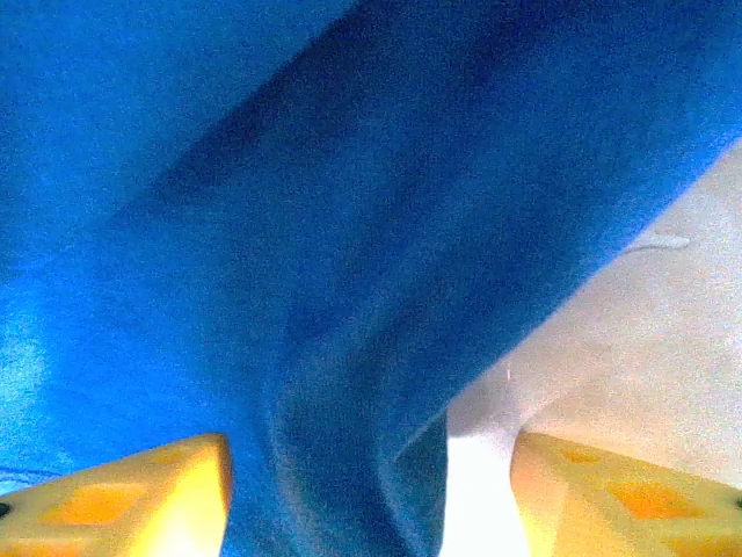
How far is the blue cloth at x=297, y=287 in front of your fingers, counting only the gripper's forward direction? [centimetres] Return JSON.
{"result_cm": 1.7}
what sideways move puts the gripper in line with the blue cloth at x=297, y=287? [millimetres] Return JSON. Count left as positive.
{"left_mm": 16}
